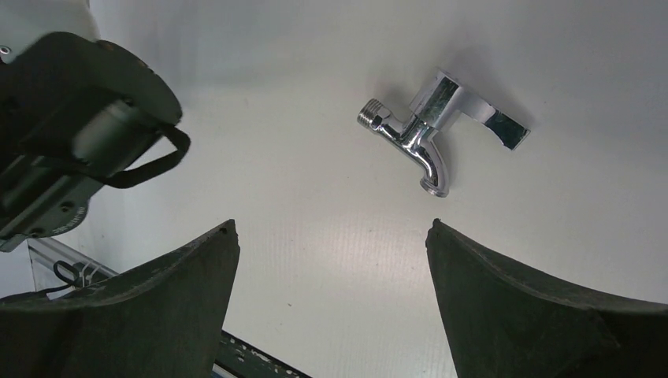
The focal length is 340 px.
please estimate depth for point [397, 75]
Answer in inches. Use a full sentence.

Point [397, 75] sits 9.1 in from the camera.

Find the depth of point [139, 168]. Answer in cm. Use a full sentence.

From the viewpoint of this photo, point [139, 168] is 21.0 cm away.

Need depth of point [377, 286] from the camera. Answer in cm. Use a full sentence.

The camera sees point [377, 286] at a depth of 26.9 cm.

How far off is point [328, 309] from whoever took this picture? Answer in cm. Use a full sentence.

From the viewpoint of this photo, point [328, 309] is 30.0 cm away.

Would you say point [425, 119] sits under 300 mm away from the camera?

Yes

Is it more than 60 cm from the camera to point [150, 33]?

No

